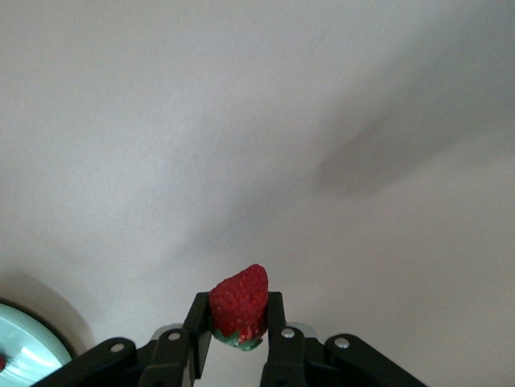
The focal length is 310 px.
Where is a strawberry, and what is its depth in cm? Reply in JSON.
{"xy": [241, 305], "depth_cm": 14.0}
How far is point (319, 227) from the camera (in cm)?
24.5
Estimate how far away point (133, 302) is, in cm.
32.6
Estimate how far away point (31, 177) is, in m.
0.278
